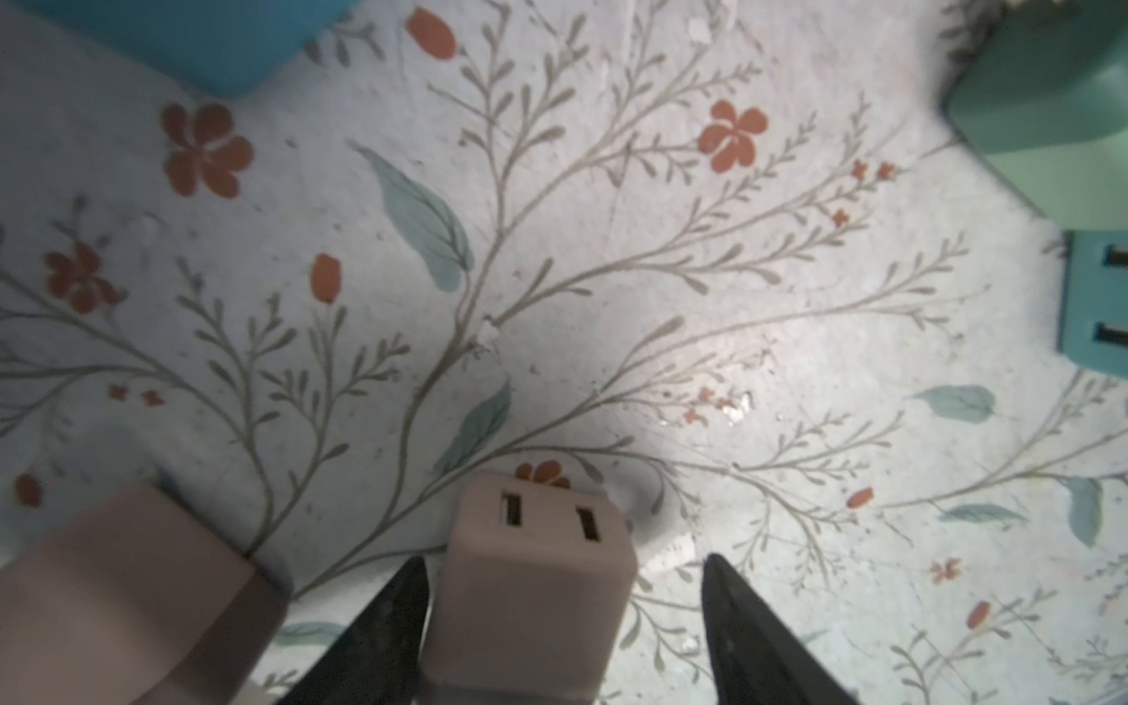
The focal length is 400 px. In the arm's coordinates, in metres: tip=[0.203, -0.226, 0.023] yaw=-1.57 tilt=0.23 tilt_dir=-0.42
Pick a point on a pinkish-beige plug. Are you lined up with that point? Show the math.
Pinkish-beige plug: at (530, 586)
Spot straight below the gripper: (561, 581)
Gap right in the picture ≈ -0.007 m
Gap up in the picture ≈ 0.011 m
Picture right, in the arm's axes = (cos(yaw), sin(yaw)) = (cos(-1.57), sin(-1.57)) = (0.001, -1.000)
Picture up, in the arm's axes = (-sin(yaw), cos(yaw)) = (1.000, 0.001)
Move = gap right × picture right + gap up × picture up = -0.007 × (0.001, -1.000) + 0.011 × (1.000, 0.001) = (0.011, 0.007) m
Goal = tip + move = (0.203, -0.226) + (0.011, 0.007) = (0.214, -0.219) m
Distance to move = √(0.011² + 0.007²) = 0.013 m
Lined up (within 0.02 m)? 0.013 < 0.02, so yes
